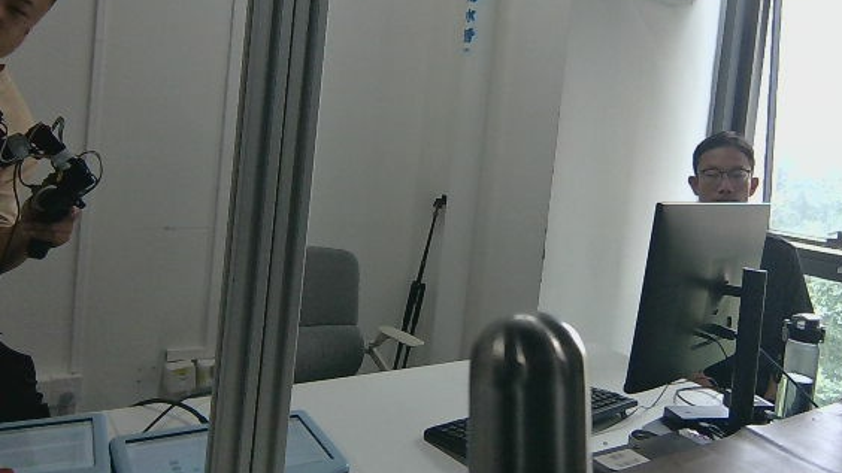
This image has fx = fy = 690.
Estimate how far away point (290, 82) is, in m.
0.576
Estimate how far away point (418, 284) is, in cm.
301.0
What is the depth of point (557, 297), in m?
2.604
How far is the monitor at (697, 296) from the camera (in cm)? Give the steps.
Physical size ≈ 31.8 cm
Endpoints: (683, 376), (714, 203)
Apparent size = √((714 - 683)² + (376 - 203)²) = 176 px
Depth = focal length · physical size / apparent size = 690 · 31.8 / 176 = 124.7 cm
